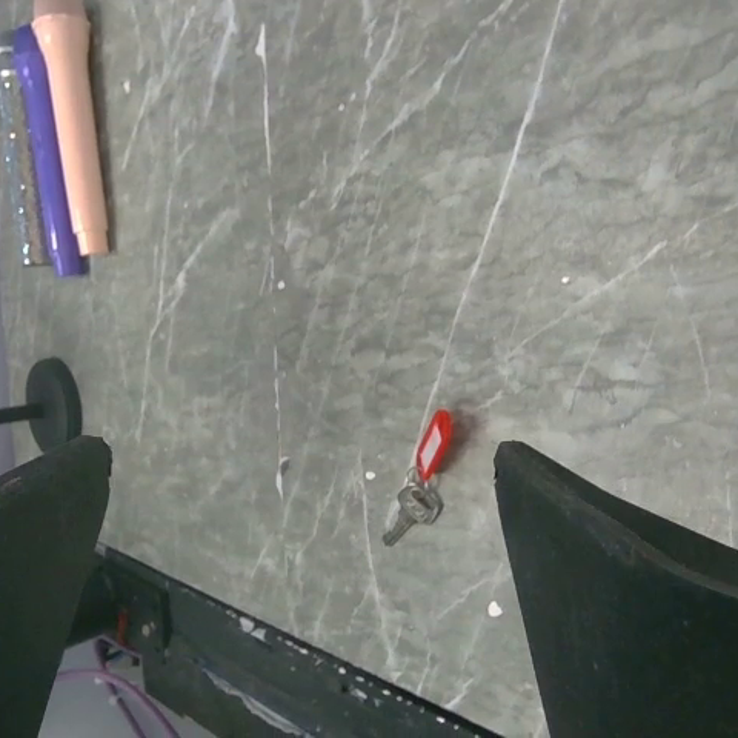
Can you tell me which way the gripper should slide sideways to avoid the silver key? left
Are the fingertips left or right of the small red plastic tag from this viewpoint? left
